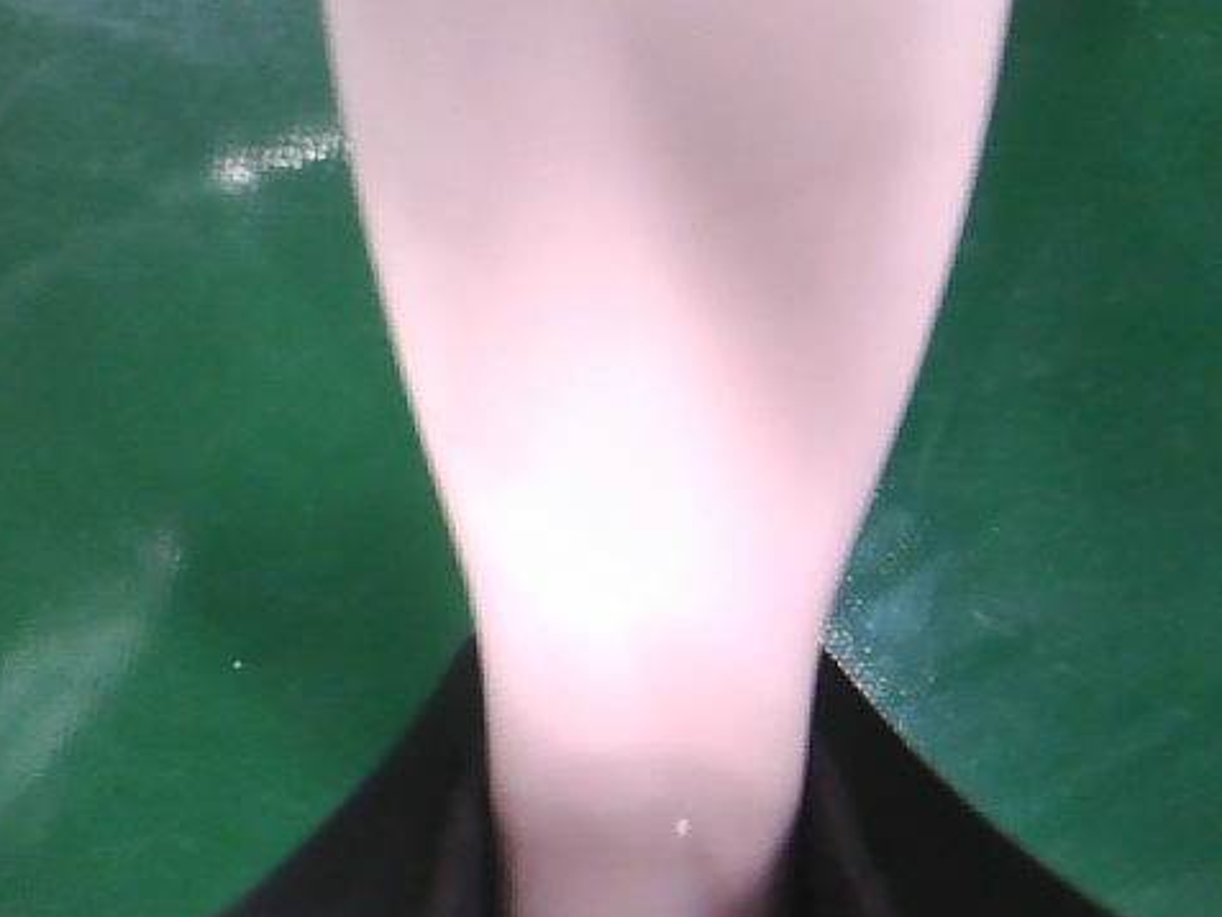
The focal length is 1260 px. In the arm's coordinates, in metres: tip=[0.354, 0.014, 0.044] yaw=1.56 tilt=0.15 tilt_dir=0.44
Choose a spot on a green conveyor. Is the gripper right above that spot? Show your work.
Green conveyor: at (137, 600)
Spot straight below the gripper: (632, 722)
Offset right in the image ≈ -0.059 m
Offset up in the image ≈ -0.015 m (measured parallel to the ground, though from here the point appears above the landing spot)
Image right, in the arm's axes = (cos(yaw), sin(yaw)) = (cos(1.56), sin(1.56)) = (0.011, 1.000)
Image up, in the arm's axes = (-sin(yaw), cos(yaw)) = (-1.000, 0.011)
Move = offset right × image right + offset up × image up = -0.059 × (0.011, 1.000) + (-0.015) × (-1.000, 0.011) = (0.014, -0.059) m
Target = tip + move = (0.354, 0.014) + (0.014, -0.059) = (0.368, -0.045) m
Distance to move = √(0.014² + (-0.059)²) = 0.061 m
Lined up (within 0.02 m)? 0.061 ≥ 0.02, so no
